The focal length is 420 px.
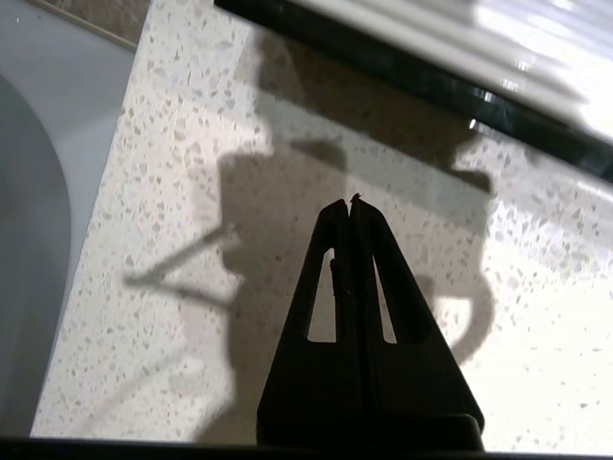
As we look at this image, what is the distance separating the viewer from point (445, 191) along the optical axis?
0.174 meters

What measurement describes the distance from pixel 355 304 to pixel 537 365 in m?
0.140

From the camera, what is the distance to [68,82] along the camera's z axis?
0.446 metres

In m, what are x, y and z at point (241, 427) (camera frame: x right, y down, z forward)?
(-0.035, 0.105, 0.221)

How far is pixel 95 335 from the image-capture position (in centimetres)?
22.7

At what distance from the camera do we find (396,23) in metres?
0.104

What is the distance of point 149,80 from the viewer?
0.611 ft

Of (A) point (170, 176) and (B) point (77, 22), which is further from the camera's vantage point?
(B) point (77, 22)

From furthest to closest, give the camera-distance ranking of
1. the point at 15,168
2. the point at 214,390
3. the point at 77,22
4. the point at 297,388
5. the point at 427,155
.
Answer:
the point at 15,168 → the point at 77,22 → the point at 214,390 → the point at 427,155 → the point at 297,388

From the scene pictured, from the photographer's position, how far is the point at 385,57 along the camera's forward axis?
0.105m

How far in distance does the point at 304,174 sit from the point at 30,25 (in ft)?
1.402

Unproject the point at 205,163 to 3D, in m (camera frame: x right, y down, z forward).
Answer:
(-0.046, -0.030, 0.191)

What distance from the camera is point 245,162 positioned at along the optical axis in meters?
0.187

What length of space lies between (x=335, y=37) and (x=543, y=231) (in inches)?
4.85

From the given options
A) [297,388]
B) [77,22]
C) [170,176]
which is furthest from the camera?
[77,22]

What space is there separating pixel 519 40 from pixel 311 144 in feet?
0.307

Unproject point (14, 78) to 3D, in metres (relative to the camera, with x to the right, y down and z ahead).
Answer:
(-0.320, -0.166, 0.463)

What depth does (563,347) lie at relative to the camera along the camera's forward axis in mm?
183

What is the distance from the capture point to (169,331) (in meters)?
0.217

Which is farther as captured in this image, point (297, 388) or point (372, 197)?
point (372, 197)

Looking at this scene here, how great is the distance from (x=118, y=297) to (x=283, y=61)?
5.69 inches

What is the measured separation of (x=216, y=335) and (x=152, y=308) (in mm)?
36
